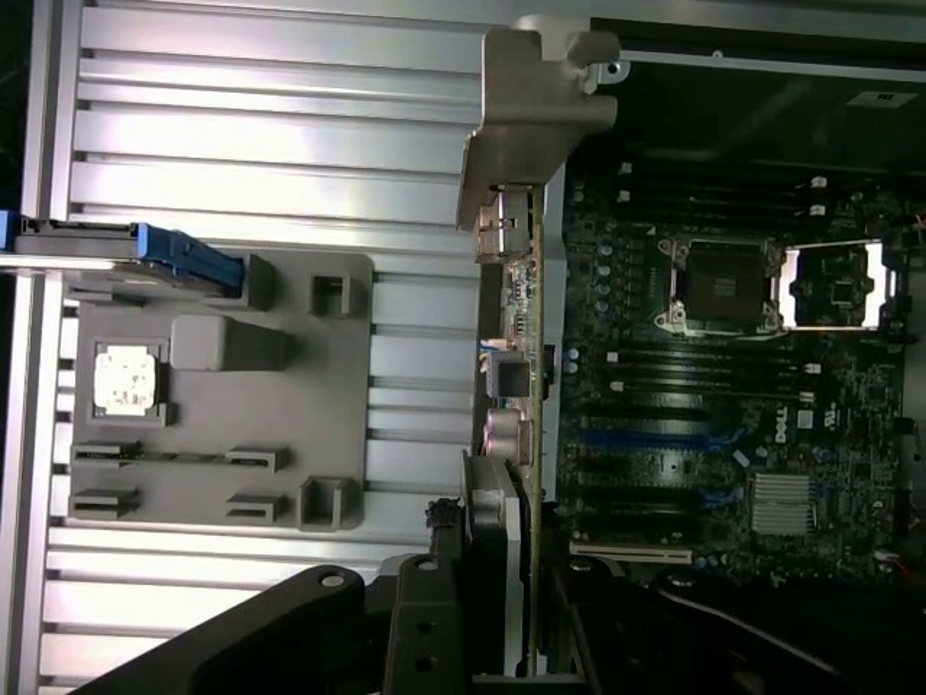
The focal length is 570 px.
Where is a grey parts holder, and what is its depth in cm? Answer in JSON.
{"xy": [258, 391], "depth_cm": 42.8}
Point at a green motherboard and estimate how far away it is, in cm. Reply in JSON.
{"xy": [734, 426], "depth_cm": 42.0}
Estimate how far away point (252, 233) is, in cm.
43.6
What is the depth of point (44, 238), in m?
0.28
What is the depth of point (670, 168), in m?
0.42
